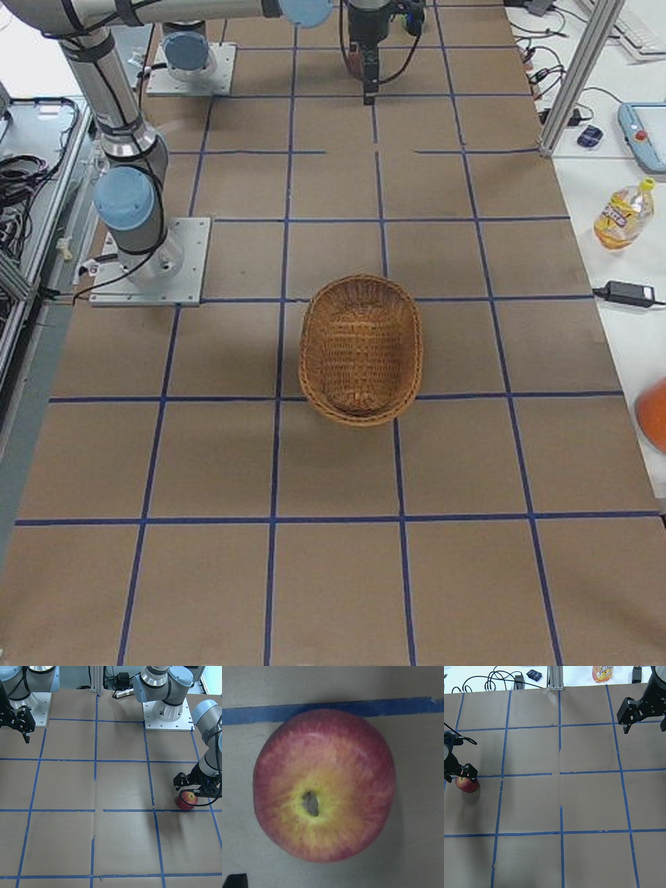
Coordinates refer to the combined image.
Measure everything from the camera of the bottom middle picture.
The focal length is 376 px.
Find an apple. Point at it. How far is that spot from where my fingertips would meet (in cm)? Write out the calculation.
Where the fingertips would meet: pixel (360, 880), depth ≈ 16.0 cm
Apple: pixel (323, 786), depth ≈ 17.5 cm
Forward = object depth − fingertip depth = 17.5 − 16.0 = 1.5 cm
Right of the fingertips ≈ -1.6 cm
Down from the fingertips ≈ -3.9 cm
Total distance = √(forward² + right² + down²) = √(1.5² + (-1.6)² + (-3.9)²) = 4.5 cm
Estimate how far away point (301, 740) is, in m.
0.175
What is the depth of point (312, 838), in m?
0.178
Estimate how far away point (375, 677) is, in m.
0.221
